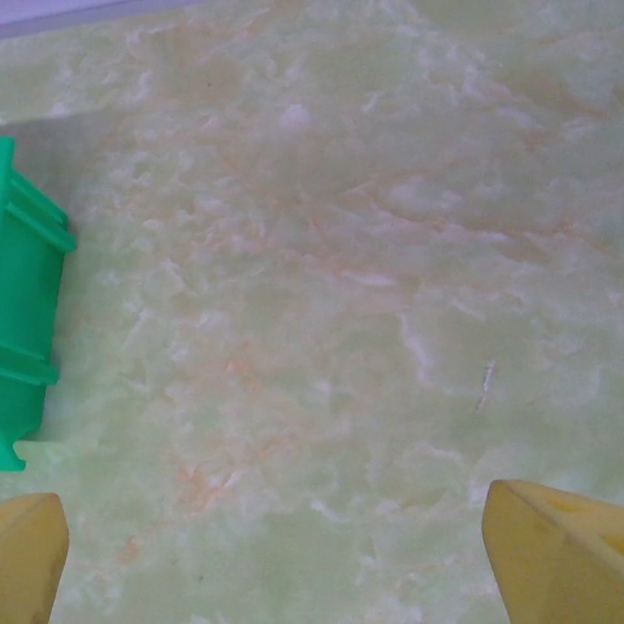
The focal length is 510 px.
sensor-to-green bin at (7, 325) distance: 0.276 meters
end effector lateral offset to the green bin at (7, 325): 0.143 meters left
